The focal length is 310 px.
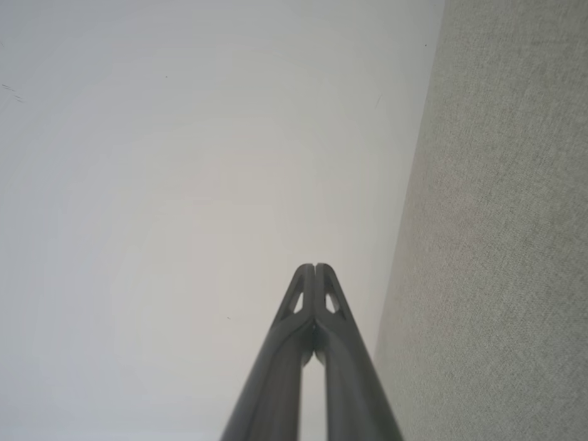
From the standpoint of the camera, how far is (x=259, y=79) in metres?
0.413

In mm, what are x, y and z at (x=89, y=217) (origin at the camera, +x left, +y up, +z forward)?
(312, 4, 484)

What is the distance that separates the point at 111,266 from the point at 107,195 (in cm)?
12.2

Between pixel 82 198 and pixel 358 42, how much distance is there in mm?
456

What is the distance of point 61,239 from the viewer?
49.8 centimetres

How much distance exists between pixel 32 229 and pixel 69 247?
6.0 cm

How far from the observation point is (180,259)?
0.510m

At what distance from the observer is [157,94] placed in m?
0.418

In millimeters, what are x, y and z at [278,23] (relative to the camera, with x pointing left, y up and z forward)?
(20, 254, 394)

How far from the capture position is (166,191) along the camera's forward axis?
467 mm

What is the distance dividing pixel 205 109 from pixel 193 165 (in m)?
0.079

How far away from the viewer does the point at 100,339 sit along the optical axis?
57.7 centimetres

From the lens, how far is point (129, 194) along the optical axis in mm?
469

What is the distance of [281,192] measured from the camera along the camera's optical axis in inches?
18.53

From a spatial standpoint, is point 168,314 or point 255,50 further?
point 168,314

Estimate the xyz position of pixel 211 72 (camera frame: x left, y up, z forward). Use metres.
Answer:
(0.107, 0.195, 0.409)

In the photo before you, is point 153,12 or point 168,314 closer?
point 153,12

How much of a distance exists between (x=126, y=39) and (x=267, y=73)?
181 millimetres

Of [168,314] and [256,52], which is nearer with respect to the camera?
[256,52]

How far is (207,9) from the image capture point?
0.388m

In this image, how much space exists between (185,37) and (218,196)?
0.699 ft
